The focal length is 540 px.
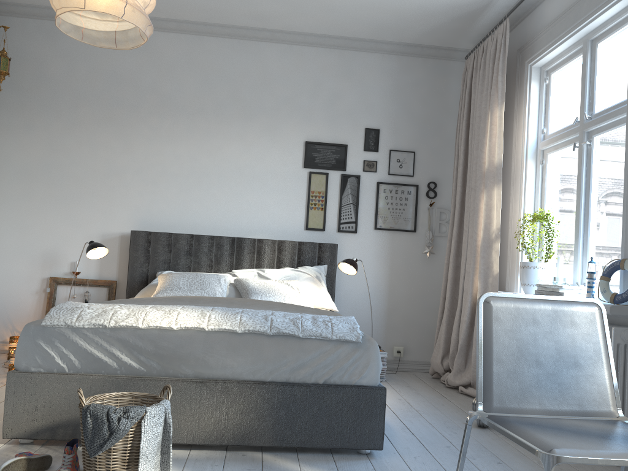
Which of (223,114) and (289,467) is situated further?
(223,114)

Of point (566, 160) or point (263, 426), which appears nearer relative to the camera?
point (263, 426)

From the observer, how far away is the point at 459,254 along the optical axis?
429 cm

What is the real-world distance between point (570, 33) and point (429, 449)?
259cm

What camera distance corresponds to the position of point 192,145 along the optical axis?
4.59 metres

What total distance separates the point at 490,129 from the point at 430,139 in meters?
0.98

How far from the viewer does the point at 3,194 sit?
14.5 ft

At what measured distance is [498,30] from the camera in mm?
3918

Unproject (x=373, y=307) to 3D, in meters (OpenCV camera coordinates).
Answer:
(0.52, 0.54, 4.69)

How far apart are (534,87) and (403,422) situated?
2.47 m

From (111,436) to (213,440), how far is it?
63 centimetres

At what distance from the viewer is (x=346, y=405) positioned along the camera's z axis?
2442mm

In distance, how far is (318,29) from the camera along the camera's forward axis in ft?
14.9

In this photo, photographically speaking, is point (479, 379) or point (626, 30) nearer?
point (479, 379)

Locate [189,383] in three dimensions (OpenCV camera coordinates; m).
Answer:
(-0.54, 0.60, 2.38)

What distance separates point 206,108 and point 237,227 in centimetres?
105

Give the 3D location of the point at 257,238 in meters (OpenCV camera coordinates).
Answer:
(-0.48, -0.06, 4.62)

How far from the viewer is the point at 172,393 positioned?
7.76ft

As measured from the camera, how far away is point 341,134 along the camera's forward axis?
4712mm

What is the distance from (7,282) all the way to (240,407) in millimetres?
2987

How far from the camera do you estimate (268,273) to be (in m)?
4.34

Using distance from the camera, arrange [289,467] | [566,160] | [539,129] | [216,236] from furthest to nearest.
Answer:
[216,236], [539,129], [566,160], [289,467]

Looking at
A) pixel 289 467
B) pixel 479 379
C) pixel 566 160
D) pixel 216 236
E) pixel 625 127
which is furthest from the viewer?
pixel 216 236
